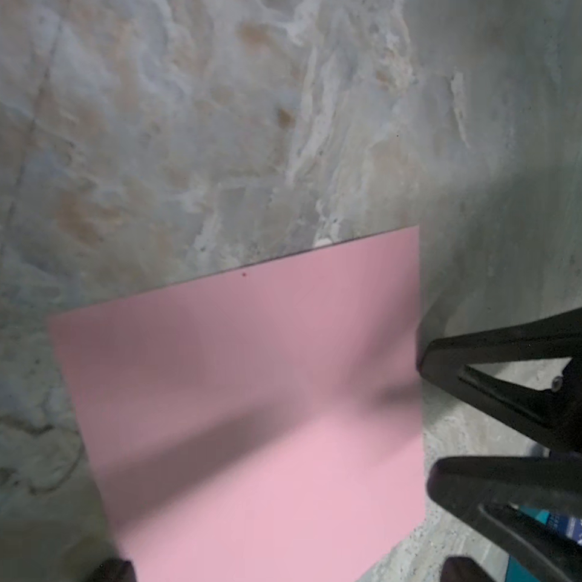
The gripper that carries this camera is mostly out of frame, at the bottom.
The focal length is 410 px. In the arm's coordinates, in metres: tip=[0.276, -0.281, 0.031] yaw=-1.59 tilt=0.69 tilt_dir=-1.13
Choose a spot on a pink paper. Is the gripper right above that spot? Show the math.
Pink paper: at (253, 429)
Where the gripper would land: (230, 521)
Offset right in the picture ≈ 0.008 m
Offset up in the picture ≈ 0.024 m
Picture right, in the arm's axes = (cos(yaw), sin(yaw)) = (cos(-1.59), sin(-1.59)) = (-0.019, -1.000)
Picture up, in the arm's axes = (-sin(yaw), cos(yaw)) = (1.000, -0.019)
Move = offset right × picture right + offset up × picture up = 0.008 × (-0.019, -1.000) + 0.024 × (1.000, -0.019) = (0.024, -0.008) m
Goal = tip + move = (0.276, -0.281) + (0.024, -0.008) = (0.300, -0.289) m
Distance to move = √(0.024² + (-0.008)²) = 0.025 m
Lined up (within 0.02 m)? 0.025 ≥ 0.02, so no
